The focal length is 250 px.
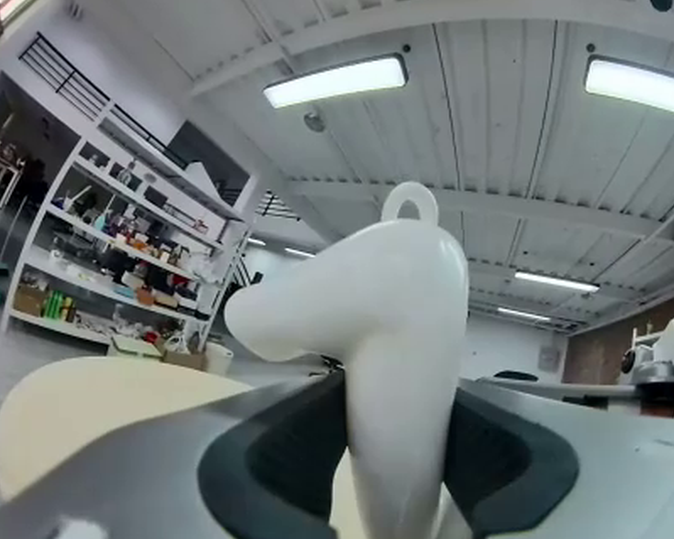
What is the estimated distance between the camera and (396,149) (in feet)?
7.75

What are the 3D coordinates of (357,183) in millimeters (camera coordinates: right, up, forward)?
(248, 1133, 3218)

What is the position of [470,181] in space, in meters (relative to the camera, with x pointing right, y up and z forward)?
(1.373, 0.918, 2.313)

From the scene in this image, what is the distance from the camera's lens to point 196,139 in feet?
22.87

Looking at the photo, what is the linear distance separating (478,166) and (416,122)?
2.465 ft

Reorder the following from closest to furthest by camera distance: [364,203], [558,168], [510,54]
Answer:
[510,54] → [558,168] → [364,203]

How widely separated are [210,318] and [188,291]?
382 millimetres

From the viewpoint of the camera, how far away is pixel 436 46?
1195 millimetres

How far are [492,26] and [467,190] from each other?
1.75m

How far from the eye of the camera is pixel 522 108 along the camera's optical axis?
1.30 meters

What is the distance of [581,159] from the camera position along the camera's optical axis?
1.37 metres

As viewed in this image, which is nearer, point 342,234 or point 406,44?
point 406,44

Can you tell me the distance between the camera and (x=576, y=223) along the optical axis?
180.4 centimetres

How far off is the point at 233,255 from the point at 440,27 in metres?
3.04

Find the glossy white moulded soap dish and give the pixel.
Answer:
[387,332]

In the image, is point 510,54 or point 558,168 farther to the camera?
point 558,168

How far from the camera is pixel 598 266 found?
8.223ft

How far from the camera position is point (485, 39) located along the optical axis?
1.00 meters
